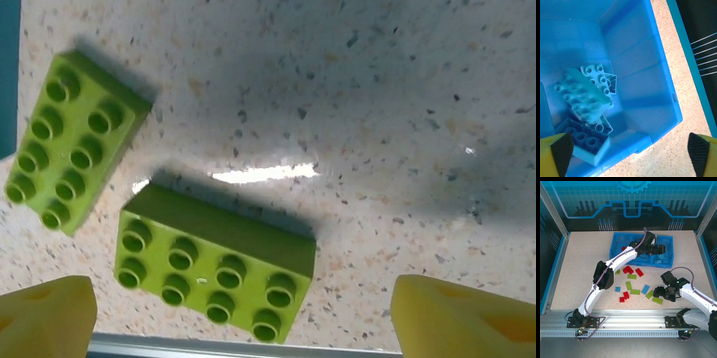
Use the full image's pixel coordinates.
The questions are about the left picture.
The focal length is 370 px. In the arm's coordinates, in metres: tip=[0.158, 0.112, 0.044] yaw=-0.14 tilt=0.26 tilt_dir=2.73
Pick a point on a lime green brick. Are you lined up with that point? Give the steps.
Lime green brick: pixel (217, 267)
Where the gripper would land: (260, 240)
Error right in the picture ~ -0.013 m
Error up in the picture ~ -0.008 m
Picture right, in the arm's axes = (cos(yaw), sin(yaw)) = (cos(-0.14), sin(-0.14)) = (0.990, -0.140)
Picture up, in the arm's axes = (-sin(yaw), cos(yaw)) = (0.140, 0.990)
Move = error right * picture right + error up * picture up = -0.013 * (0.990, -0.140) + (-0.008) * (0.140, 0.990) = (-0.014, -0.006) m
New position = tip + move = (0.158, 0.112) + (-0.014, -0.006) = (0.144, 0.106) m
Length of the move = sqrt((-0.014)**2 + (-0.006)**2) = 0.015 m
Lined up (within 0.02 m)? 0.015 < 0.02, so yes
